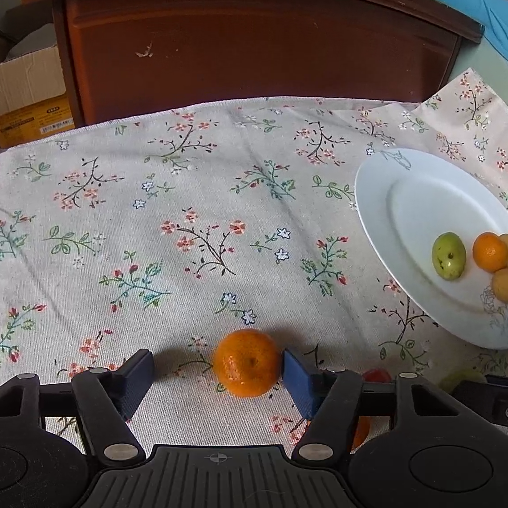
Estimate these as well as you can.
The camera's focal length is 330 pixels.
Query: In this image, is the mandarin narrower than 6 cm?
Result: yes
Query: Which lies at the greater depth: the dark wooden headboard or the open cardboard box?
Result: the open cardboard box
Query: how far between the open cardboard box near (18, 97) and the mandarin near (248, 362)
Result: 41.3 cm
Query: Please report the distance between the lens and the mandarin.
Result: 14.7 cm
